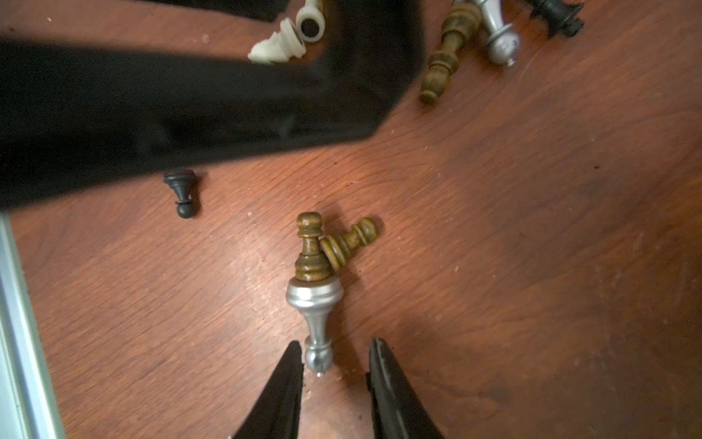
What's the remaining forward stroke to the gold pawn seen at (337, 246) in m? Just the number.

0.031

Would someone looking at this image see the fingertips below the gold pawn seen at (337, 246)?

yes

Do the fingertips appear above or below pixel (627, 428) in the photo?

above

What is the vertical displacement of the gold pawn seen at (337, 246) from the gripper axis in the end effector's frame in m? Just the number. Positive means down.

-0.027

